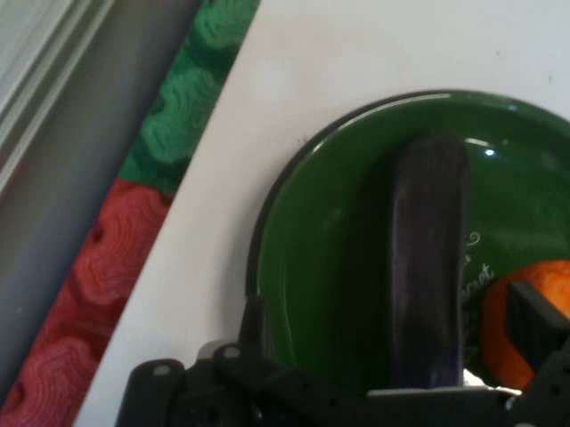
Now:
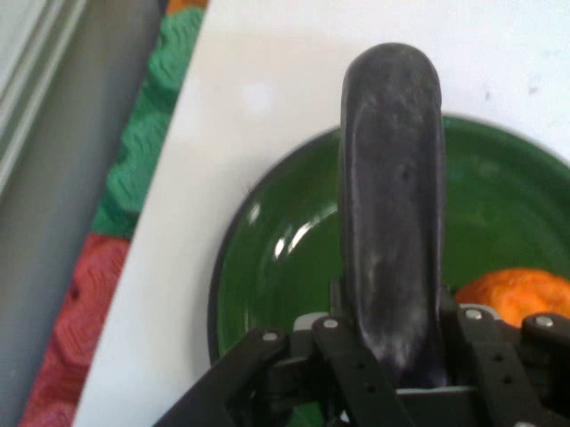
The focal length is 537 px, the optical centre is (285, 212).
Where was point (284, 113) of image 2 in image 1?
[344, 76]
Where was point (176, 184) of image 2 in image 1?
[230, 131]
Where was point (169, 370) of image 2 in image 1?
[206, 310]
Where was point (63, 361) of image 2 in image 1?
[78, 299]
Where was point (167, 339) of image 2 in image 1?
[207, 280]
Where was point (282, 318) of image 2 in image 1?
[323, 274]
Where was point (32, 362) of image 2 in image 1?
[45, 297]
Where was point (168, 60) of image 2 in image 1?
[214, 20]
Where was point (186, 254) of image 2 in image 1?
[233, 201]
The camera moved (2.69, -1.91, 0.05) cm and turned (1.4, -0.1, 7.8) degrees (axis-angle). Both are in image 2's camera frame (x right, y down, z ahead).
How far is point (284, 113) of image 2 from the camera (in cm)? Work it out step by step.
In image 1: (344, 76)
Lens distortion: small
Corrected for the turn = (344, 76) rotated by (-1.4, 0.1, -7.8) degrees = (327, 83)
Shift in x = 327 - 284 = 43 px
Pixels from centre = 327 - 285 = 42 px
Depth = (focal length · move right - pixels from centre · move ahead) / shift = (537 · 2.69 - 42 · 0.05) / 43 = (1444.53 - 2.1) / 43 = 1442.43 / 43 = 33.5 cm
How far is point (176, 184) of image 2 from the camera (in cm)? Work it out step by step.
In image 1: (230, 131)
Lens distortion: small
Corrected for the turn = (230, 131) rotated by (-1.4, 0.1, -7.8) degrees = (222, 152)
Shift in x = 222 - 176 = 46 px
Pixels from centre = 222 - 285 = -63 px
Depth = (focal length · move right - pixels from centre · move ahead) / shift = (537 · 2.69 - (-63) · 0.05) / 46 = (1444.53 - (-3.15)) / 46 = 1447.68 / 46 = 31.5 cm
